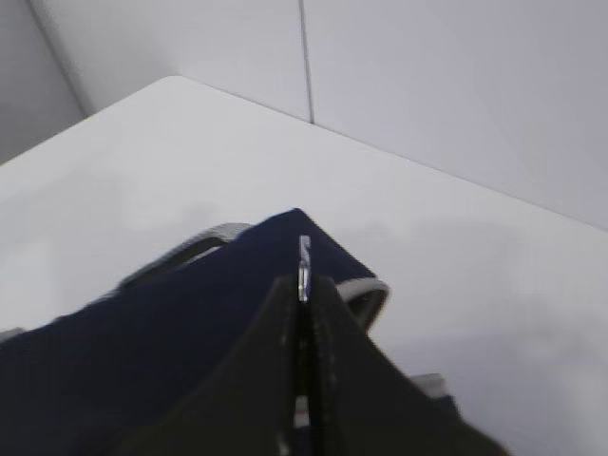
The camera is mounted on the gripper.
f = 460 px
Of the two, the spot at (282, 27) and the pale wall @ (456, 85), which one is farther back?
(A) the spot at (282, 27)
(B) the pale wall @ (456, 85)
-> (A)
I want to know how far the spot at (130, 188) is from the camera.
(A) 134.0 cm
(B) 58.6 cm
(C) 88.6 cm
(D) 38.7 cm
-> (B)
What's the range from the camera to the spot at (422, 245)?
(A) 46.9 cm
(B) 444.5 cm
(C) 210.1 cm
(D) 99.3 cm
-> (A)
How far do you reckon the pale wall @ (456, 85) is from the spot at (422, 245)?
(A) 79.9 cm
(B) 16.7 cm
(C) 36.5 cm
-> (B)
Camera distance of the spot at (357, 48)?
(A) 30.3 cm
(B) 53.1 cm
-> (B)
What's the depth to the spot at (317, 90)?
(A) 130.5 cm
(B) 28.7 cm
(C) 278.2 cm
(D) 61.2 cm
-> (D)
